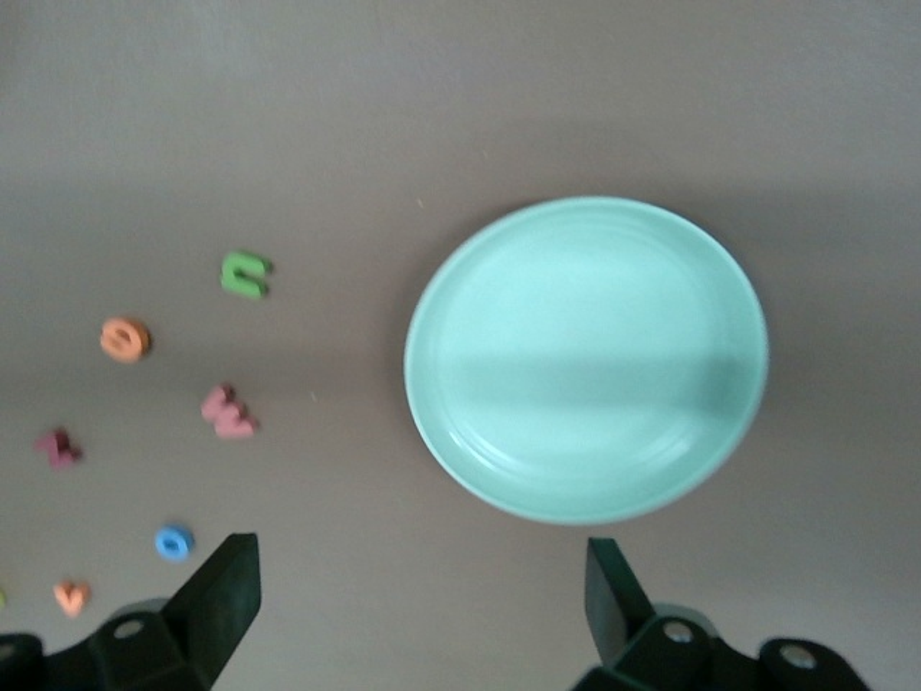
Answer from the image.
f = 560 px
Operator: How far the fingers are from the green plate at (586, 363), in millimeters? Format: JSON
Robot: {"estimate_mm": 192}
